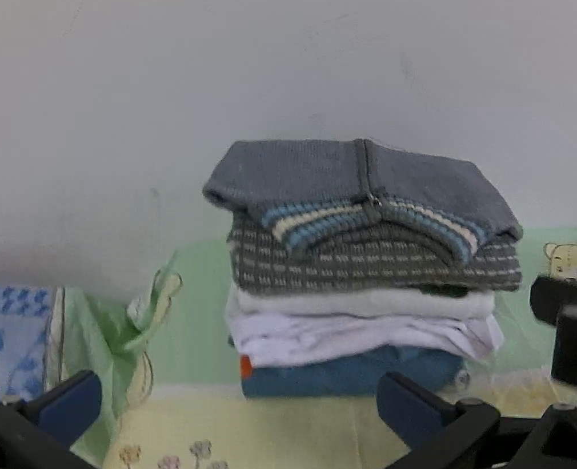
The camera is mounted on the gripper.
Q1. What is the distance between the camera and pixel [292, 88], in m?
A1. 0.449 m

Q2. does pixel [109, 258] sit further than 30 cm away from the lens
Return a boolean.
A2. true

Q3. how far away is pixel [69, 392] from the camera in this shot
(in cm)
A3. 10.5 cm

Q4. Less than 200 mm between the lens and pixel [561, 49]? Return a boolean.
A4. false

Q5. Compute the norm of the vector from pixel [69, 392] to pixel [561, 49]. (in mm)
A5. 573 mm

